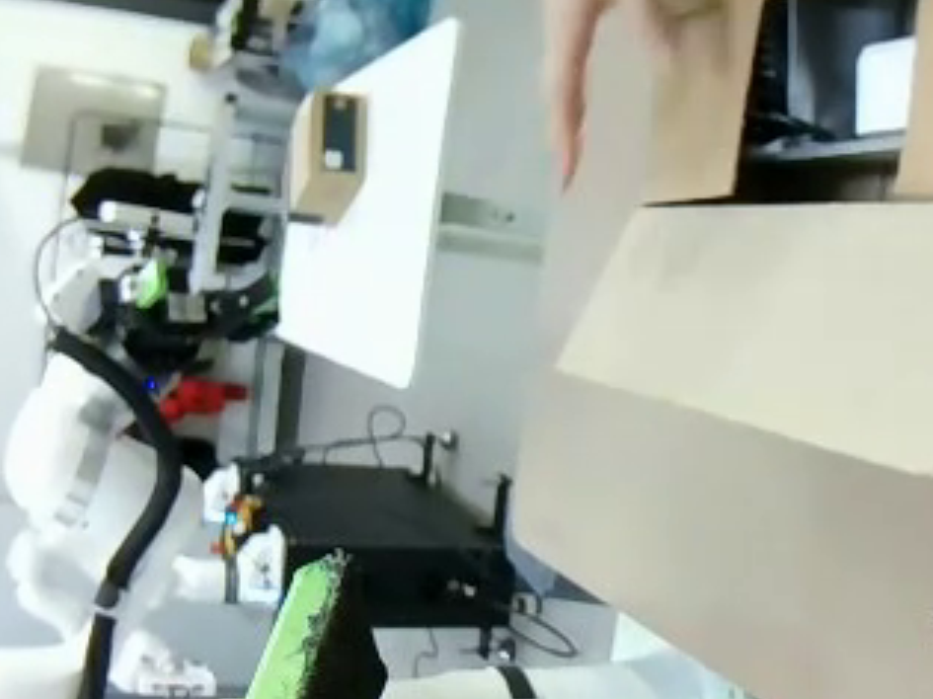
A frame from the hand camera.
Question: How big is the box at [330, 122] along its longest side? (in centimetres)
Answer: About 26 cm

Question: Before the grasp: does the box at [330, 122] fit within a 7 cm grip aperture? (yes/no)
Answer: No

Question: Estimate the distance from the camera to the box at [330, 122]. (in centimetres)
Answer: About 198 cm

